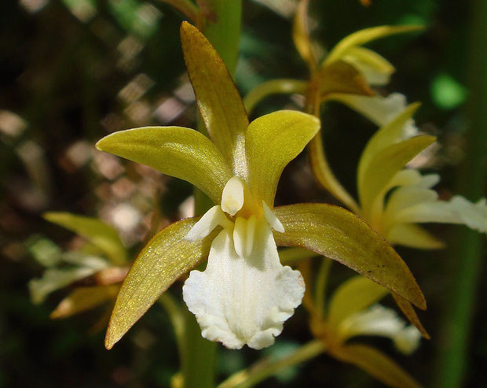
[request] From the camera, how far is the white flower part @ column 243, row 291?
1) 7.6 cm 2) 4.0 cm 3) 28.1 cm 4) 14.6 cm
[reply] 1)
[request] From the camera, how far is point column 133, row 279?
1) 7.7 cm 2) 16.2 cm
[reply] 1)
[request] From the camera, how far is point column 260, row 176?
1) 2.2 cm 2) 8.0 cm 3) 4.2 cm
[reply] 2)
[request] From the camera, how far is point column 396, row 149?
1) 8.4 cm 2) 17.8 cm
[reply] 1)
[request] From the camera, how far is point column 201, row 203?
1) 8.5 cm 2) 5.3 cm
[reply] 1)
